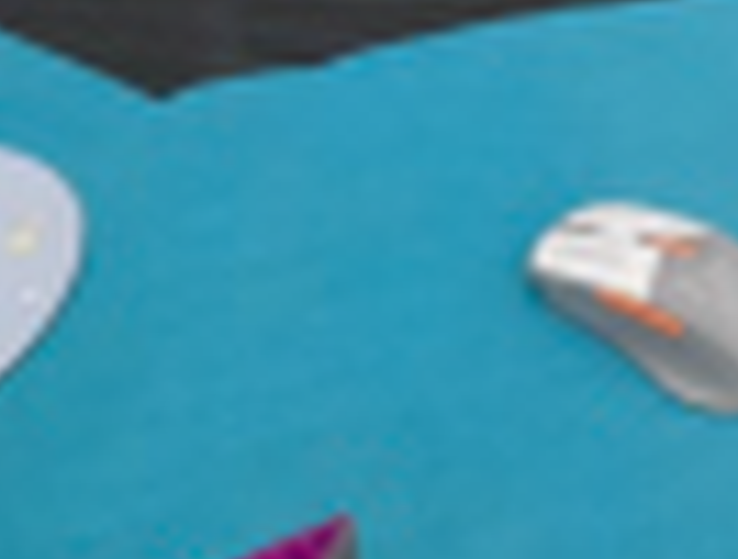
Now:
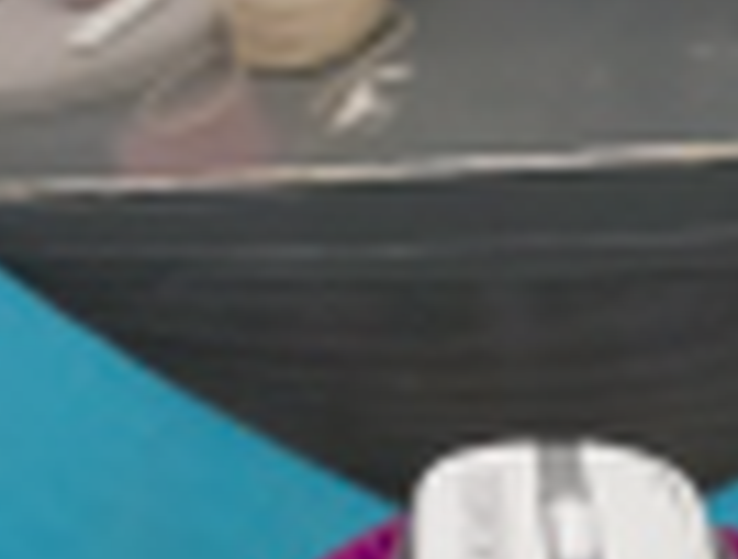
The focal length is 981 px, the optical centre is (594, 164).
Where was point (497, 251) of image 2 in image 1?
out of view
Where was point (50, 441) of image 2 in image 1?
out of view
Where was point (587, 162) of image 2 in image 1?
out of view
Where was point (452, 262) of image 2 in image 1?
out of view
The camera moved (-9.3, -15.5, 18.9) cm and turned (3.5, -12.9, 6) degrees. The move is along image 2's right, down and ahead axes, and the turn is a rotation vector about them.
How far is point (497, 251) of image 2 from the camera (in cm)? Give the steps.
Same point in image 1: out of view, so can't triangulate
Depth ≈ 68.2 cm
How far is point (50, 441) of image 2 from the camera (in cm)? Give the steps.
Same point in image 1: out of view, so can't triangulate
Depth ≈ 45.3 cm
